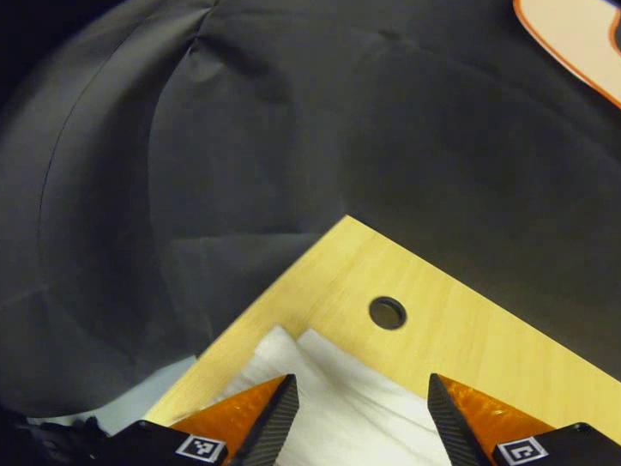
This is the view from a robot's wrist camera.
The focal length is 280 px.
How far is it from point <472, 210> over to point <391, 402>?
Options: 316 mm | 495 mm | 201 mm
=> 201 mm
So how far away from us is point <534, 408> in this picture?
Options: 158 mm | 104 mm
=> 158 mm
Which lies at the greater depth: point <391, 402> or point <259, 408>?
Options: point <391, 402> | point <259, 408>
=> point <391, 402>
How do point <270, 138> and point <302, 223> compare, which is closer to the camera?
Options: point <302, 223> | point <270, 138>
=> point <270, 138>
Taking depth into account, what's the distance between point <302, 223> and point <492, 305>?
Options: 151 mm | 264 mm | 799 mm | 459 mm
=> 264 mm
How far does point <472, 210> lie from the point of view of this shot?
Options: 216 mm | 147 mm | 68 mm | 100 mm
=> 216 mm
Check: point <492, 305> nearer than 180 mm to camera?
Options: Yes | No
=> No
